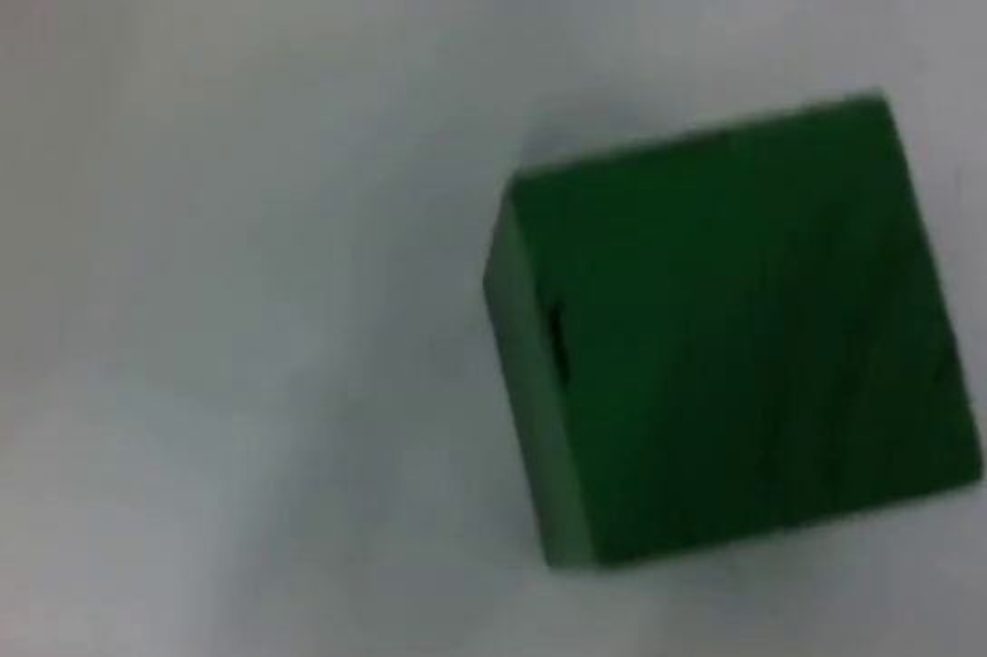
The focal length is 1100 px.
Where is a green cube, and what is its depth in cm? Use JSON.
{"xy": [726, 340], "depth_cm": 13.6}
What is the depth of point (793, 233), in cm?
13.7
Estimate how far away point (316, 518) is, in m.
0.186
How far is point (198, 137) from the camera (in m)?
0.192
